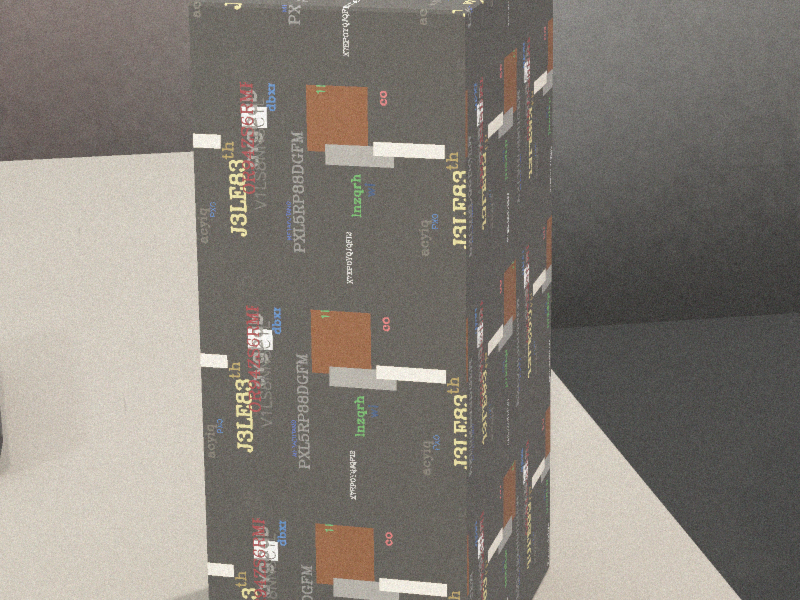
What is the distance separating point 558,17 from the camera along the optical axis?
355.3cm

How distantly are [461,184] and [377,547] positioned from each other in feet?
0.301

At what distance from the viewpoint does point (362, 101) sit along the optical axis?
55.8 centimetres

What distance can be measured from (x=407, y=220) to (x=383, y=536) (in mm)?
78

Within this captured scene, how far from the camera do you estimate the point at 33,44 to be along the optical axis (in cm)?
342.4

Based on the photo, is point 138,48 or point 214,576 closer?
point 214,576

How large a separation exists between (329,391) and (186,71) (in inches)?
115.27

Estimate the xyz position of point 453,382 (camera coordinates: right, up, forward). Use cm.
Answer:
(1.2, -1.9, 57.1)

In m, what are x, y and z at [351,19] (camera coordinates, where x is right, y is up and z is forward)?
(-0.011, 0.063, 0.553)

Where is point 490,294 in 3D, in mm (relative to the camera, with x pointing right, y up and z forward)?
(22, 1, 590)

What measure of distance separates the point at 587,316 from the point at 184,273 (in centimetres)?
272.1

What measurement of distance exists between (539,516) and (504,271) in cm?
9.2

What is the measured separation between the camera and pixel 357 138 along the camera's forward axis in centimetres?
56.1

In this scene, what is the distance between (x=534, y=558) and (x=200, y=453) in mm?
155

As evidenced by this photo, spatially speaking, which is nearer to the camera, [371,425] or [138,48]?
[371,425]

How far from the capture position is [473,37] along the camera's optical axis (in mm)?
556

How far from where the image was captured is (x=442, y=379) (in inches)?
22.49

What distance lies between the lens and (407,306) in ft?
1.866

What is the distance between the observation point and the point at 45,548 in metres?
0.706

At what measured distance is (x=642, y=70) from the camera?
141.64 inches
